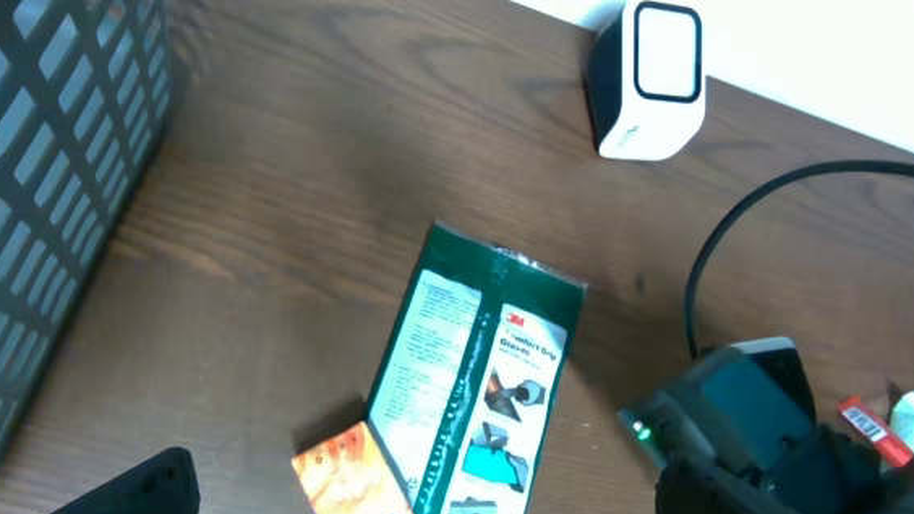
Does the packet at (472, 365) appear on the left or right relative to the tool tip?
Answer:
Right.
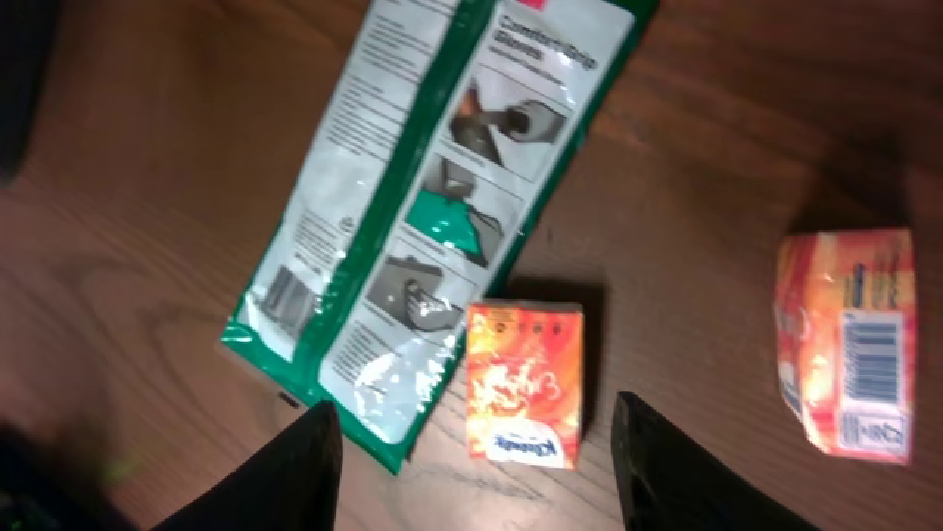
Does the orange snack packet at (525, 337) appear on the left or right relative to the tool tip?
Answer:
Right.
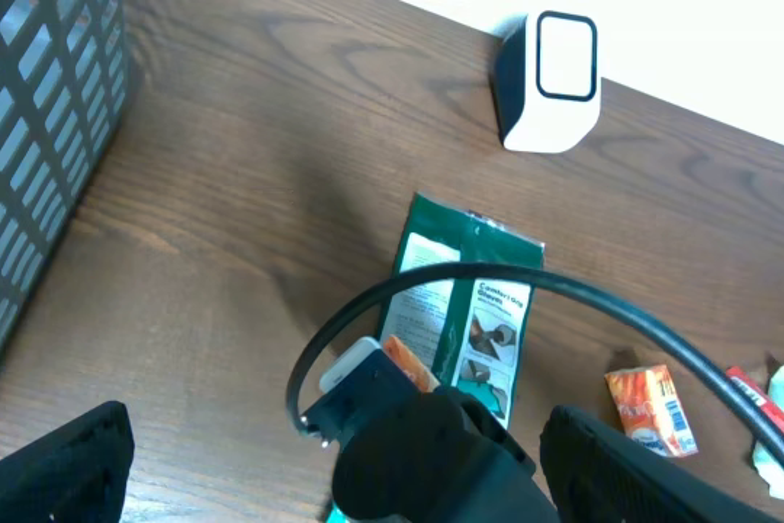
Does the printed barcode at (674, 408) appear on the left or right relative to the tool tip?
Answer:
Right.
